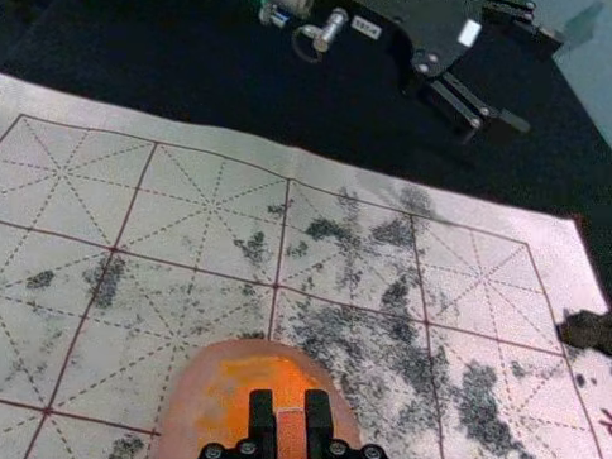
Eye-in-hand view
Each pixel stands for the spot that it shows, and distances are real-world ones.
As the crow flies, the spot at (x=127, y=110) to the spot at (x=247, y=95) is 10.6 cm.
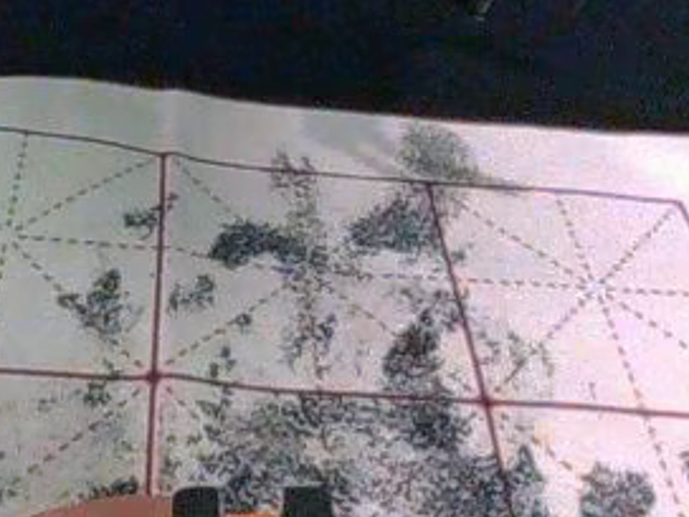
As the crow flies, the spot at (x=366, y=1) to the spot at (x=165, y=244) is 19.2 cm.
